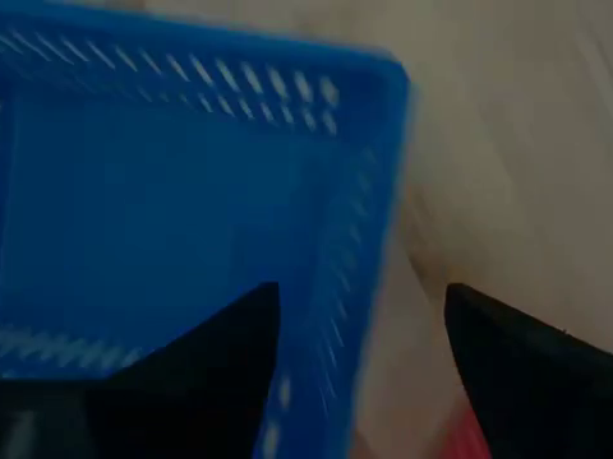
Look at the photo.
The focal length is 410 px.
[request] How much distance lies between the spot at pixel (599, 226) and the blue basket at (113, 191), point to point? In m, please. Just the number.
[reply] 0.180
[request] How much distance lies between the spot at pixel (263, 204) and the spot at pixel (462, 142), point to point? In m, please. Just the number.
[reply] 0.076
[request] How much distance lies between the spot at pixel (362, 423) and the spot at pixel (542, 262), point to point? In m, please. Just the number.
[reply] 0.091
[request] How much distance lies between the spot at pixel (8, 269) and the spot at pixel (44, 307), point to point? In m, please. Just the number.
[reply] 0.020
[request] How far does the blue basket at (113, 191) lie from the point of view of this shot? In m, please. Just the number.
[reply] 0.158
